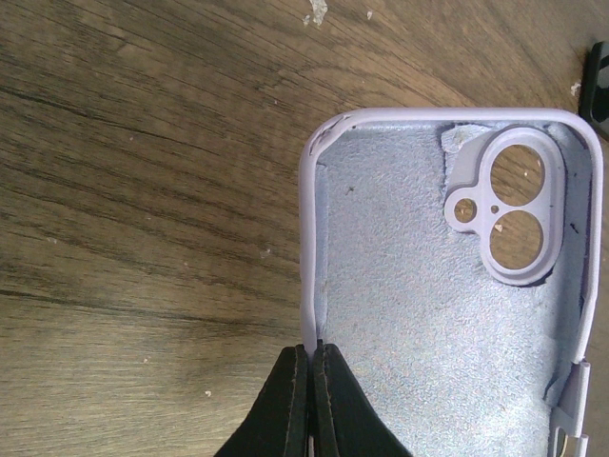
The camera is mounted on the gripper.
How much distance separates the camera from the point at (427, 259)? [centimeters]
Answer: Roughly 10.1 centimetres.
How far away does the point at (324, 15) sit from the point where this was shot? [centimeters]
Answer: Roughly 17.0 centimetres.
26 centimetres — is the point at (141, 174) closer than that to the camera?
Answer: Yes.
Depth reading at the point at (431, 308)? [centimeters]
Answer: Roughly 10.3 centimetres.
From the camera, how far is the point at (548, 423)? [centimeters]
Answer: Roughly 11.1 centimetres.
